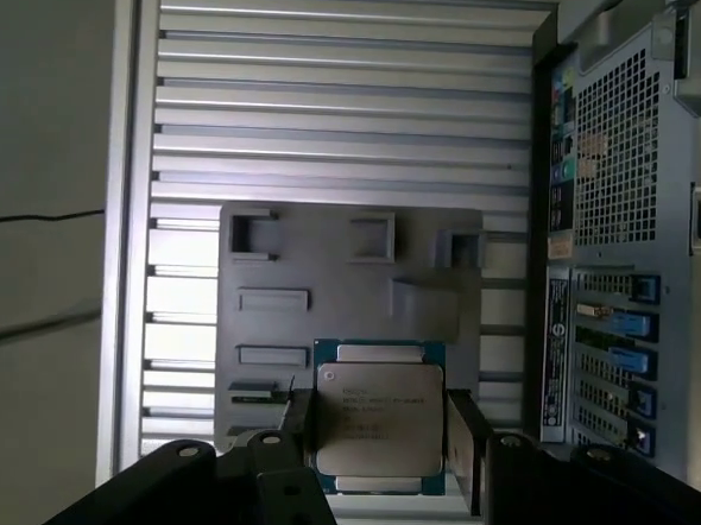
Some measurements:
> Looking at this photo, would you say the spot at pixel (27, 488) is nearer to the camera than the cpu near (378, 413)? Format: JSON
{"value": false}
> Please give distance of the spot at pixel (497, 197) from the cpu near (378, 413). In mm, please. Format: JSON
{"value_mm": 286}
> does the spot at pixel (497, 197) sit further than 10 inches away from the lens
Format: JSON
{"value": true}
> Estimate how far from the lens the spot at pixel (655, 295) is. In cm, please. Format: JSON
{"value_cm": 24.8}
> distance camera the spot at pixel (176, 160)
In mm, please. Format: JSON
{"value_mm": 390}
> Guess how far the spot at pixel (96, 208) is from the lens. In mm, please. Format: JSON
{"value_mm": 1201}
